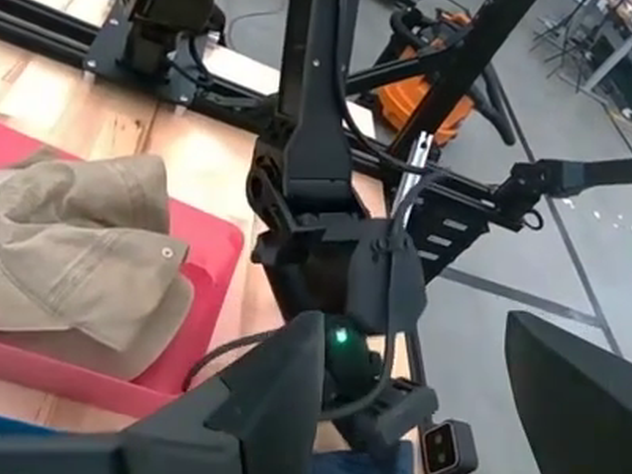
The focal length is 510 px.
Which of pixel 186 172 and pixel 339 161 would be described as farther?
pixel 186 172

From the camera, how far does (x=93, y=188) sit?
42.9cm

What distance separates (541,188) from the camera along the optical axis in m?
0.803

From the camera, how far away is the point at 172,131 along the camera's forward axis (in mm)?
660

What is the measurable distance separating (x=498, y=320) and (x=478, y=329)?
152 mm

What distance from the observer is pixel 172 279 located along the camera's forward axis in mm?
395

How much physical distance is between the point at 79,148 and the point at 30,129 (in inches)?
1.92

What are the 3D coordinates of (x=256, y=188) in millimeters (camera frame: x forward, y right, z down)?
(405, -45, -38)

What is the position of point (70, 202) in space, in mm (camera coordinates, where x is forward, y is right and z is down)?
(421, -190, -27)

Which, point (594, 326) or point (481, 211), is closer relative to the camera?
point (481, 211)

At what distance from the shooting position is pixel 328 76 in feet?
1.232

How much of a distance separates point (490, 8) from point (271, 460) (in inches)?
25.49

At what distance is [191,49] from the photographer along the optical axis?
0.679m

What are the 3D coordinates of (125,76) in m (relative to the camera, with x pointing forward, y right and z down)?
(0.650, -0.229, -0.195)

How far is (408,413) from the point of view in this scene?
1.163 ft

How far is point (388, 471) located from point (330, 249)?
0.218 metres

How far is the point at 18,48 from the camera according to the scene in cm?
63.9

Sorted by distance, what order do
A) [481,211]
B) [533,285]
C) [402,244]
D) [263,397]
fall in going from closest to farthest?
1. [263,397]
2. [402,244]
3. [481,211]
4. [533,285]

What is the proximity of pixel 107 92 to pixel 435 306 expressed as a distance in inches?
66.39

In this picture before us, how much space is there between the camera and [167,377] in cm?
42.1

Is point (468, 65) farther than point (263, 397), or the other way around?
point (468, 65)

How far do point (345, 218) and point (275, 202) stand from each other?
5.5 centimetres

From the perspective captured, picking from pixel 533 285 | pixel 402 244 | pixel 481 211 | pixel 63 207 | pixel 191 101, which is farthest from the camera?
pixel 533 285
